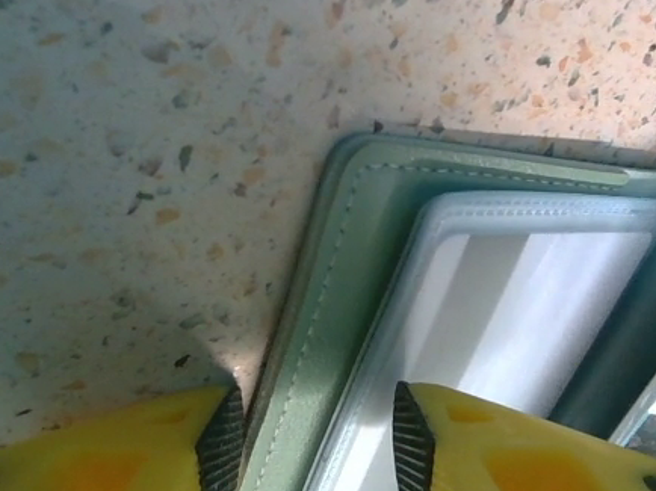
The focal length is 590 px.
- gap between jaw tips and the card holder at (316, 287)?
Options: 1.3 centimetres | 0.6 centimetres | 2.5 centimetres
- 2.5 centimetres
